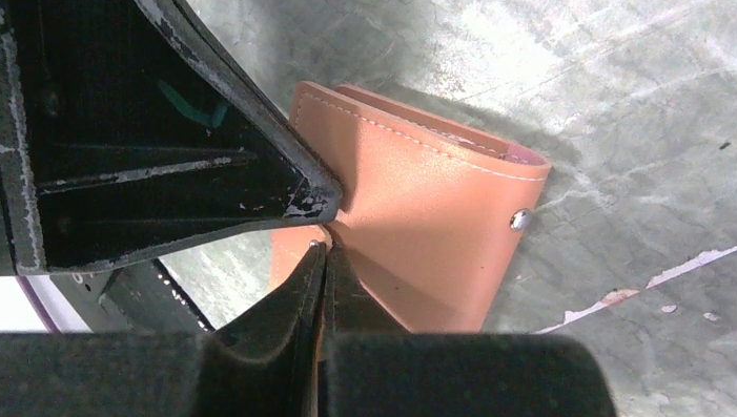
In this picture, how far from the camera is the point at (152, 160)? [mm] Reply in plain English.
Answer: Around 102 mm.
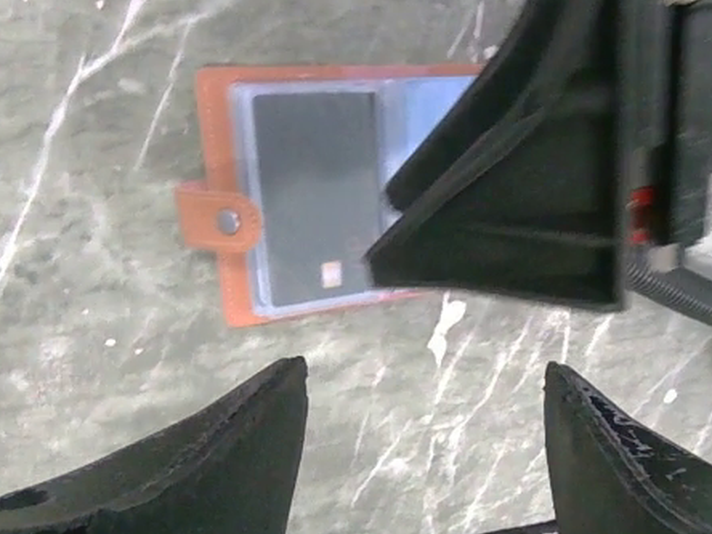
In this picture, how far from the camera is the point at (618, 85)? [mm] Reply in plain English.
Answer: Around 160 mm.
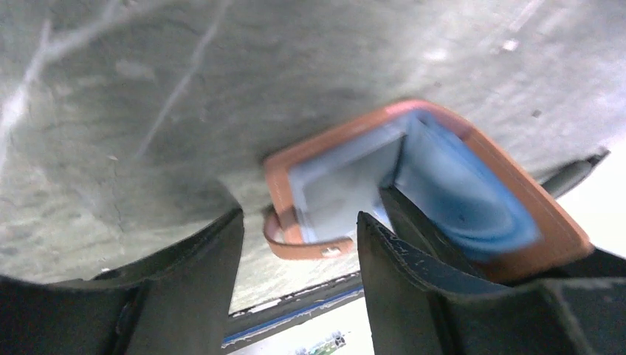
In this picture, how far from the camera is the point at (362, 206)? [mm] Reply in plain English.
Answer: Around 177 mm.
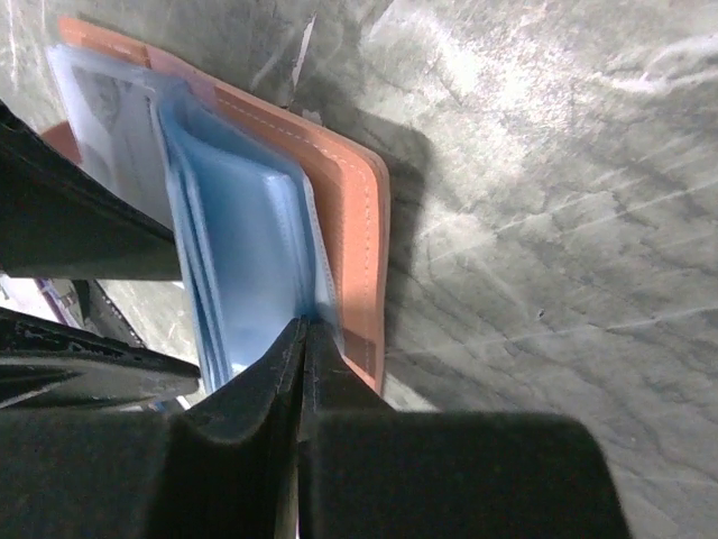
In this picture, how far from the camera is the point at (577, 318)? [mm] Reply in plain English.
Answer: Around 95 mm.
